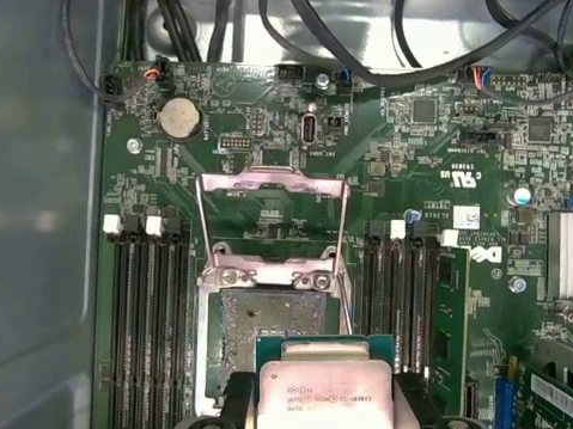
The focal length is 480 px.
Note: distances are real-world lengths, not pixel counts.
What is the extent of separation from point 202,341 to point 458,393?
0.121 meters

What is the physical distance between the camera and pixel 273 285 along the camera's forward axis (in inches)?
9.22

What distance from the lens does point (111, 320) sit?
238 millimetres

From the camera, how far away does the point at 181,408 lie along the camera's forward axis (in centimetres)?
23.8

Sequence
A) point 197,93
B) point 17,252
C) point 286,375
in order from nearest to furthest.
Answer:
1. point 286,375
2. point 17,252
3. point 197,93

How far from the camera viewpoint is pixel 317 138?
23.8 cm

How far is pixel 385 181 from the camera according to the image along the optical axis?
0.778ft

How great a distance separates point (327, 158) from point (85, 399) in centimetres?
17.1

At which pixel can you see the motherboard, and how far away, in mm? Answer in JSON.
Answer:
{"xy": [491, 153], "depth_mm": 235}

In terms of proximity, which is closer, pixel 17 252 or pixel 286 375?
pixel 286 375

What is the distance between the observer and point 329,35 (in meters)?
0.195

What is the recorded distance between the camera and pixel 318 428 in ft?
0.493

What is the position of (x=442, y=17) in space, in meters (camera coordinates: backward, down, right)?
(-0.250, -0.106, 0.083)

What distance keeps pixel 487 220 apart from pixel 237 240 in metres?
0.125

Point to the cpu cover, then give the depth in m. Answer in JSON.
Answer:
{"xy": [272, 181], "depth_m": 0.236}

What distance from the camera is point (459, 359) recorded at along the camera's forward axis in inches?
7.97

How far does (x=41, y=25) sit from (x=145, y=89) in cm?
6.2

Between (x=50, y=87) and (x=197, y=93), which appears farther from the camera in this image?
(x=197, y=93)

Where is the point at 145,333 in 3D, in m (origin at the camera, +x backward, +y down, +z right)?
(-0.240, 0.060, -0.071)
